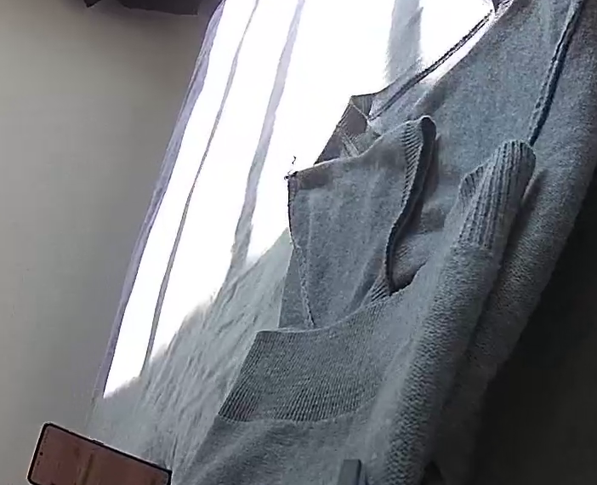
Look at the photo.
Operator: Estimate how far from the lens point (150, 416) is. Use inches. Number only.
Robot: 32.0
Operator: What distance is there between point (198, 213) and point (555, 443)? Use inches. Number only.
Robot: 31.9
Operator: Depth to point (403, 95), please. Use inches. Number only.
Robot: 15.8
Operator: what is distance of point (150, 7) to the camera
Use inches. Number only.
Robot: 94.0
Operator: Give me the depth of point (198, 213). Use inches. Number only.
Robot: 38.4
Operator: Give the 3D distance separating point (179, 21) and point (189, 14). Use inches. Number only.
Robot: 3.9
